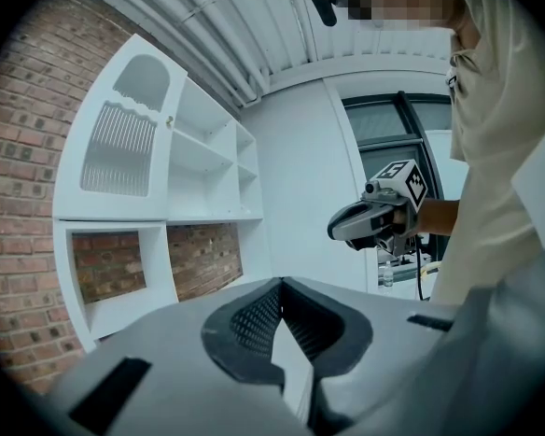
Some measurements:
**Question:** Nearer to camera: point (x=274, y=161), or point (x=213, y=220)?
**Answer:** Point (x=213, y=220).

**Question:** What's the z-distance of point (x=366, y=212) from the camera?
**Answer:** About 191 millimeters.

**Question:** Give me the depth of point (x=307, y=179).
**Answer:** About 1196 millimeters.

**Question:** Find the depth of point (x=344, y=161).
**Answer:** About 1085 millimeters.

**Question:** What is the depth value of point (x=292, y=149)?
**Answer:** About 1241 millimeters.

